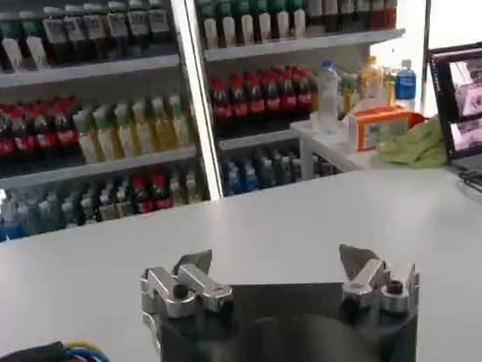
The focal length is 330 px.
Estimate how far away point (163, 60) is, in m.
1.23
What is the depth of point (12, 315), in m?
0.40
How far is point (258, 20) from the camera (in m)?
1.29
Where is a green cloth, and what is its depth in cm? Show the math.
Pixel: (415, 150)
Edge pixels: (389, 162), (443, 139)
Span in the image = √((443 − 389)² + (162 − 139)²) = 59 px
Real span ≈ 12.2 cm
Depth = focal length × real span ÷ span in the image = 330 × 12.2 ÷ 59 = 68.2 cm
